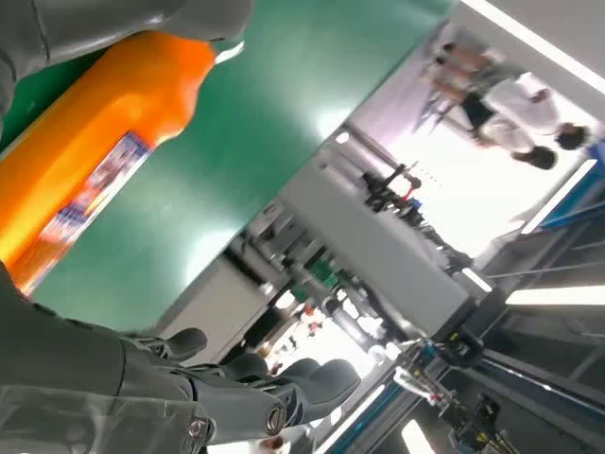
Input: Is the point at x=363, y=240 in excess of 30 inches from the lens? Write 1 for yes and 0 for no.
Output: 1
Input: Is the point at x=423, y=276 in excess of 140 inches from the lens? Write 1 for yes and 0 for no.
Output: 0
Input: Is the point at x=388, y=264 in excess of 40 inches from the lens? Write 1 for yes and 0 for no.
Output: 1
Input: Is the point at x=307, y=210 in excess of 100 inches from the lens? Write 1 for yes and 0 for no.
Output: 0
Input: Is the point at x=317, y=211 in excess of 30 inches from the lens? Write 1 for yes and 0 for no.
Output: 1
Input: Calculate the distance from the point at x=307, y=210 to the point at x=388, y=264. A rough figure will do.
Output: about 34 centimetres
